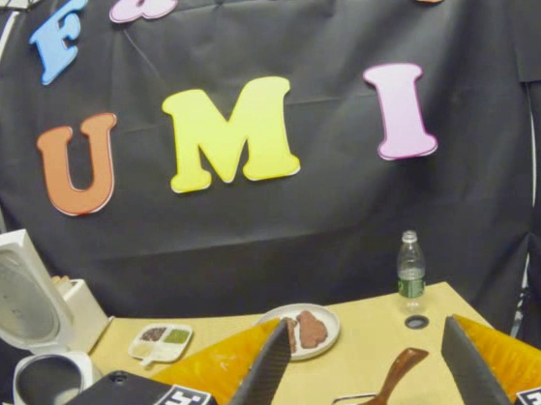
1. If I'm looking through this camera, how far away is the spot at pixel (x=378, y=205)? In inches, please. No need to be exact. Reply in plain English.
About 32 inches.
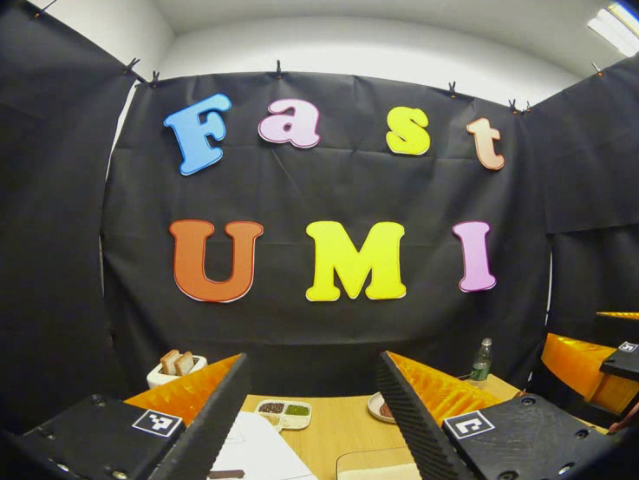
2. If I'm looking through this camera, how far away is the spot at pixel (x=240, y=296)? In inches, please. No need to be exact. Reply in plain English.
About 32 inches.
